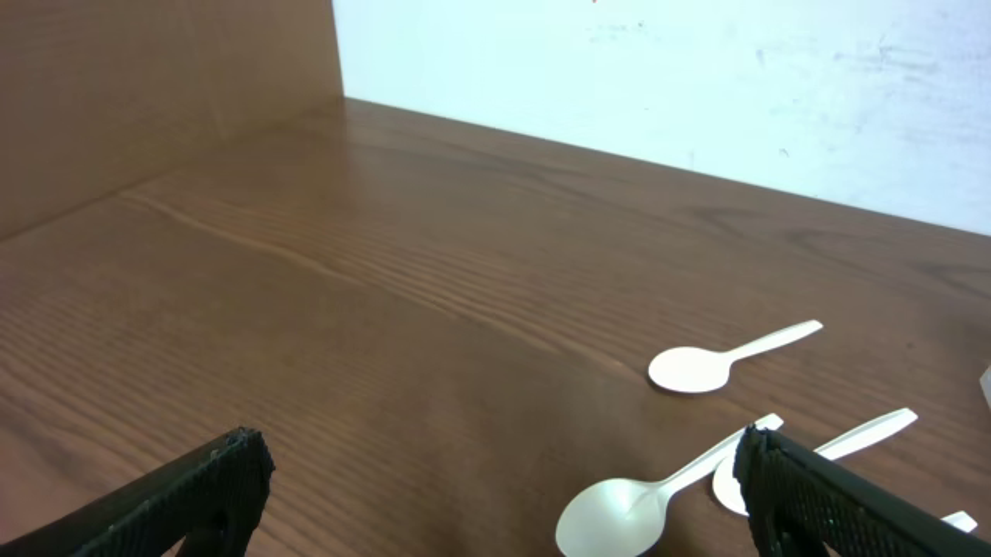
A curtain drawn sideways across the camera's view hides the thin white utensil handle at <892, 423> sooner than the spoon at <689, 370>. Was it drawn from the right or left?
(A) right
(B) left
A

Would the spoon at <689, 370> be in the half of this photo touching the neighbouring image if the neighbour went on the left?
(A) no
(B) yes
A

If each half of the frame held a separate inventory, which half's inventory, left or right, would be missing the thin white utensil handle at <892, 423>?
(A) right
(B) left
B

